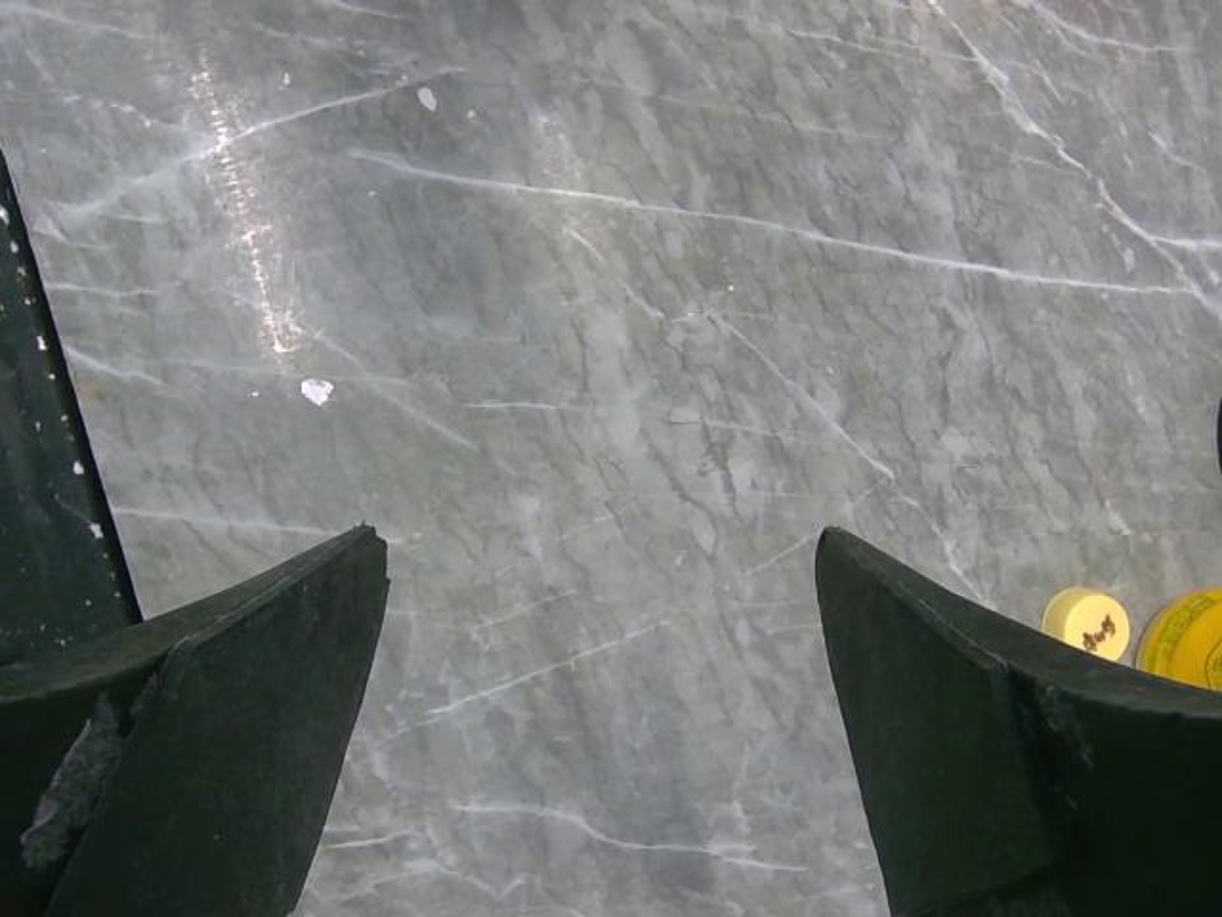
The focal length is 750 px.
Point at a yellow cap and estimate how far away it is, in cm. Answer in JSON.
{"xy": [1089, 619], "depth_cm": 28.5}
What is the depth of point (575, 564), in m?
0.27
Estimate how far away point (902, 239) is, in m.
0.28
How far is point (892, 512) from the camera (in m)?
0.28
